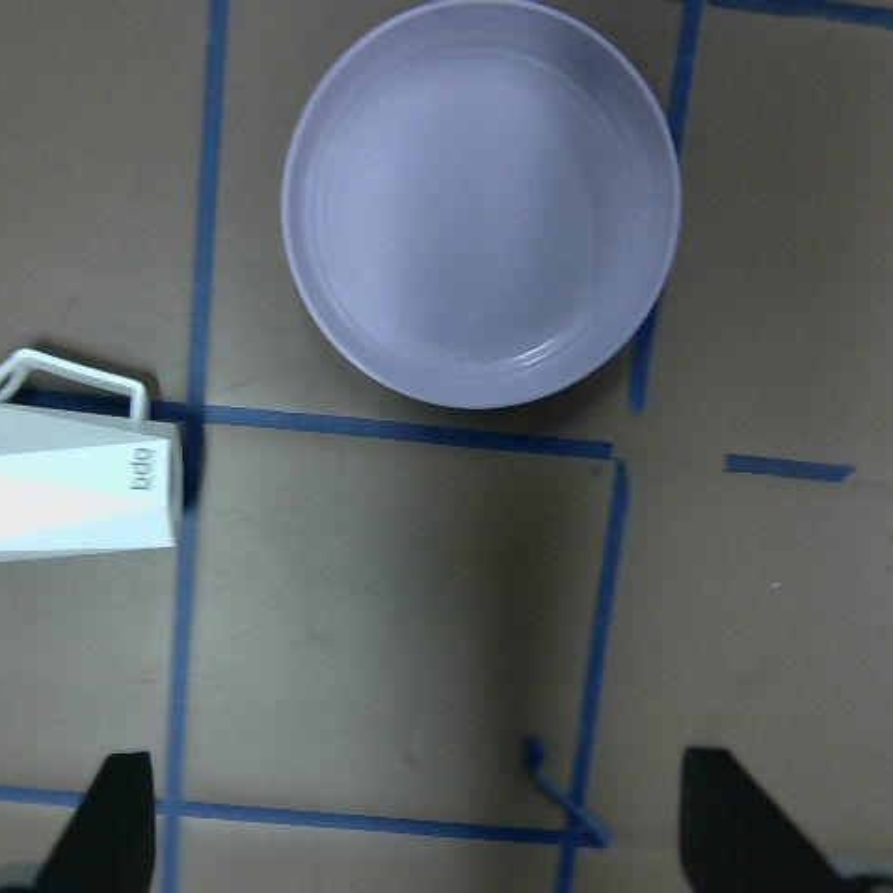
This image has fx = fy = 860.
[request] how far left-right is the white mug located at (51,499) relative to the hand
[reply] 15.7 cm to the left, roughly.
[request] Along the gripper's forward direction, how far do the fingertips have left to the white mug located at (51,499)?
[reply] Around 25.1 cm forward.
